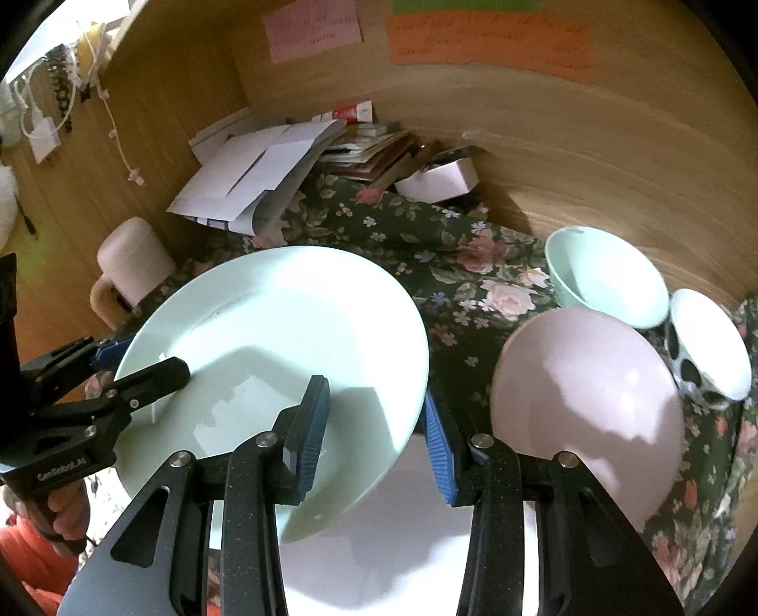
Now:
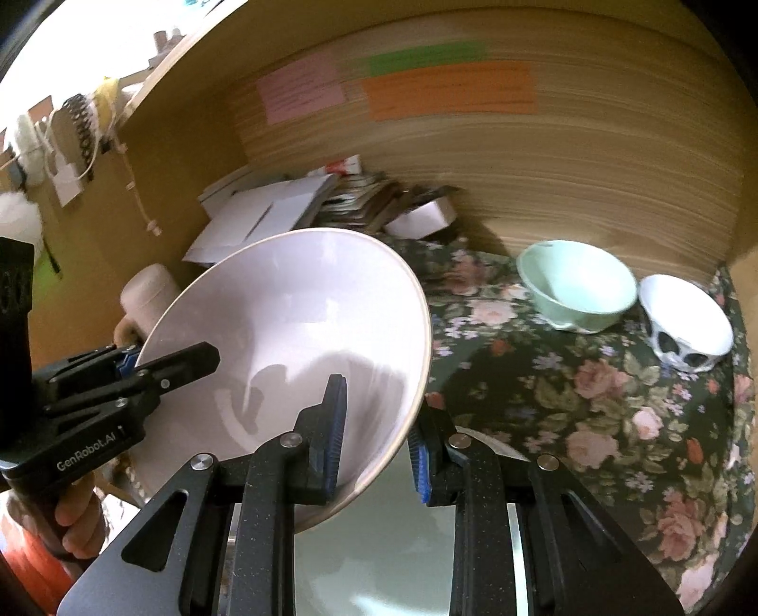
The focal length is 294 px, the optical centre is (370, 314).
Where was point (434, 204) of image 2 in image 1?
[454, 166]
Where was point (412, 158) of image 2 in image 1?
[435, 109]
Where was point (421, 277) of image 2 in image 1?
[431, 248]
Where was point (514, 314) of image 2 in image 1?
[532, 305]
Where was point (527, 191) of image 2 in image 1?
[563, 167]
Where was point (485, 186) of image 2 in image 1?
[517, 154]
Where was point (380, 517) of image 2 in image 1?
[356, 528]
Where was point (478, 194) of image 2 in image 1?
[507, 161]
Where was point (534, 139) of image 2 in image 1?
[581, 112]
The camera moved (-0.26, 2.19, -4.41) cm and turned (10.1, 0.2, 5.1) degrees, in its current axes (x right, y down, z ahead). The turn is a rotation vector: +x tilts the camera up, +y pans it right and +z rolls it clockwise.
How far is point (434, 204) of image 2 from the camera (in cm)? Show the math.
In image 1: (454, 166)
Lens distortion: too large to triangulate
Depth ≈ 30.4 cm
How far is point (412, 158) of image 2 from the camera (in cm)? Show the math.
In image 1: (435, 109)
Lens distortion: too large to triangulate
Depth ≈ 33.9 cm
